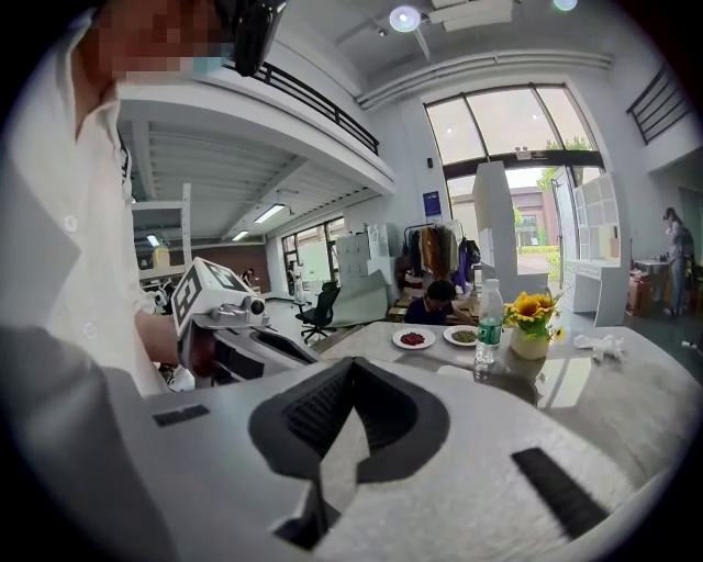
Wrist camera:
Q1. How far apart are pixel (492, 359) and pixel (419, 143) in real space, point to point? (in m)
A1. 3.964 m

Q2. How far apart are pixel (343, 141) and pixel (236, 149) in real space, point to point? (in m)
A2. 1.440 m

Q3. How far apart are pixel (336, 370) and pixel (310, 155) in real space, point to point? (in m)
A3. 2.302 m

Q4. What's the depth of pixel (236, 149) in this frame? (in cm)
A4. 159.4 cm

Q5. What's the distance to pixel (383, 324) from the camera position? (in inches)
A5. 29.7 in

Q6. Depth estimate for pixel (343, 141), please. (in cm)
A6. 189.2 cm

